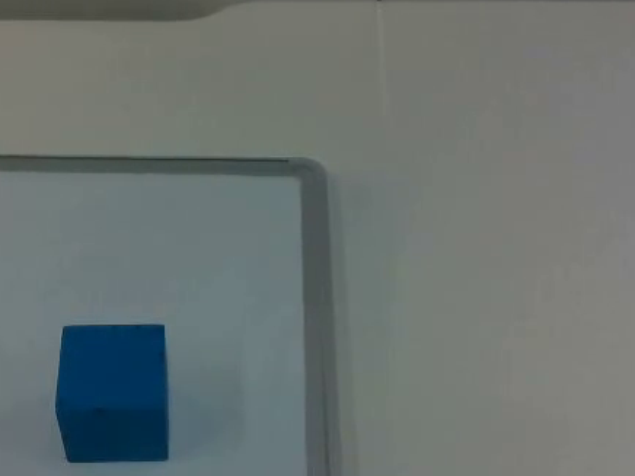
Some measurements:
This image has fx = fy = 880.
Looking at the picture, what's the actual width of the blue cube? Tell me briefly. The blue cube has a width of 1.9 in.
depth of the blue cube
Tell me briefly. The z-distance from the camera to the blue cube is 15.9 in.
